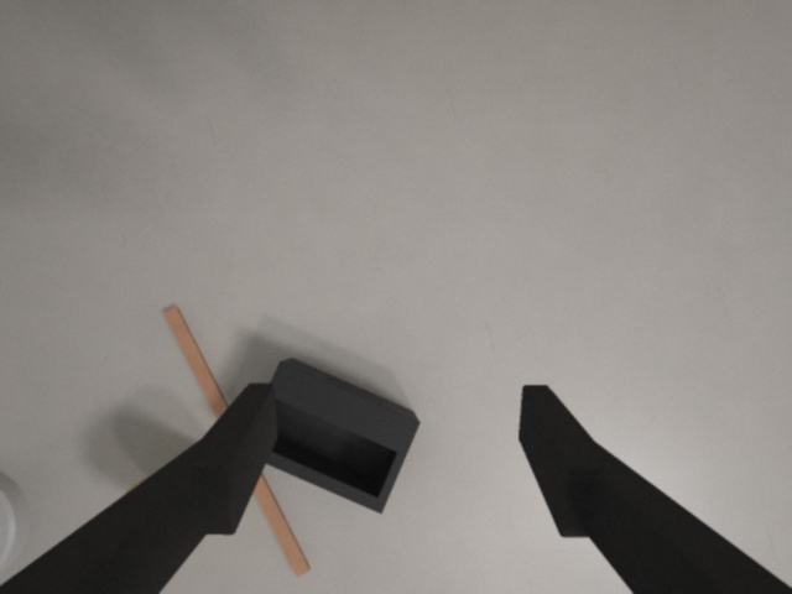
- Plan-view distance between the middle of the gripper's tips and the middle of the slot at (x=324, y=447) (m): 0.07 meters
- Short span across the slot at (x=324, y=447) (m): 0.04 meters
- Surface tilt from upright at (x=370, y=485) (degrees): 0 degrees
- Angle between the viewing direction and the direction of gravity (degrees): 6 degrees
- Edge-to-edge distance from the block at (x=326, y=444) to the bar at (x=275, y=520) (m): 0.01 meters
